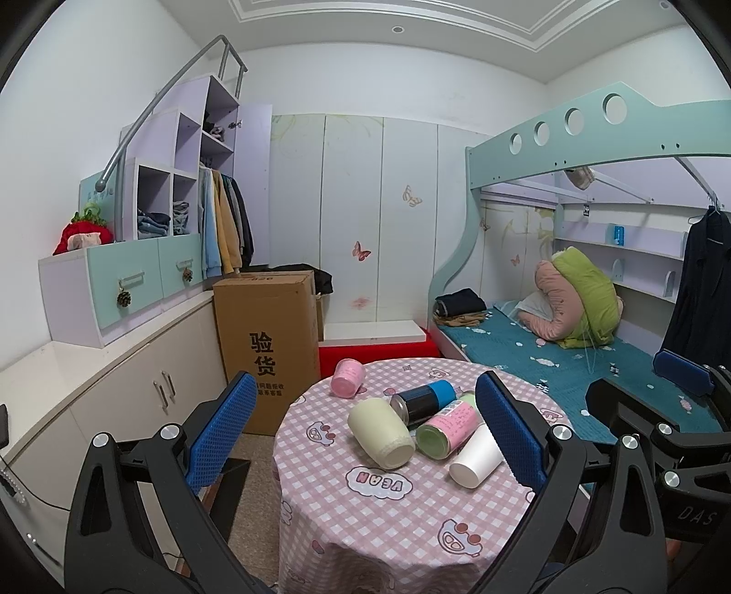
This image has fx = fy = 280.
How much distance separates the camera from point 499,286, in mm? Its depth is about 1992 mm.
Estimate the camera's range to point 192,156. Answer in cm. The camera is 106.3 cm from point 192,156.
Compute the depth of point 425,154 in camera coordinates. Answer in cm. 173.5 cm.
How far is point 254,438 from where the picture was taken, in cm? Its depth is about 125.7 cm.
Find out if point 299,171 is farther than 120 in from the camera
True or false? False
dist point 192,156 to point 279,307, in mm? I get 882 mm.
